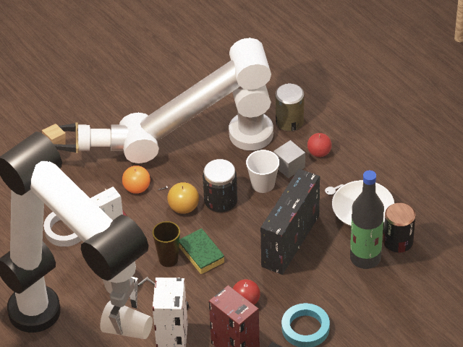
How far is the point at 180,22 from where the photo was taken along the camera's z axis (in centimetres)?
472.6

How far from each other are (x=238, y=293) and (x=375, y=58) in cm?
101.1

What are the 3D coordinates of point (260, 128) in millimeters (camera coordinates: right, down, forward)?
(76, -117, 4379)

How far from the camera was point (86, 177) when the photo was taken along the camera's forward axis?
434.9 centimetres

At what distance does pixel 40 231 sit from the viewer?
3.77 m

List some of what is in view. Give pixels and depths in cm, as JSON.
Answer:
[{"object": "box", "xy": [170, 312], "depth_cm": 385.7}, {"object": "cup", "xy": [128, 322], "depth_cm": 363.9}]

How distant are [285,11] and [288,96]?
45.4cm

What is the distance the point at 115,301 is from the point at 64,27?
1.35 m

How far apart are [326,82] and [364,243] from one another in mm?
651

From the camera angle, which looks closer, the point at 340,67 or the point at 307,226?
the point at 307,226

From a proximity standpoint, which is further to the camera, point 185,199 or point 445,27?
point 445,27

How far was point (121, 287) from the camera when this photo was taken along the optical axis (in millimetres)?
3553

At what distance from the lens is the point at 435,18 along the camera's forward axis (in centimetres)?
470.8

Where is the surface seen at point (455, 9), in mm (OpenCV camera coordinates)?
(624, -459, 4731)

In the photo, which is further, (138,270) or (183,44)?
(183,44)

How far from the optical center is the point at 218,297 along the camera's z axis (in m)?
3.87

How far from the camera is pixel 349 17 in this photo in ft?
15.48

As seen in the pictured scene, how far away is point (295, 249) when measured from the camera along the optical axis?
415.0 cm
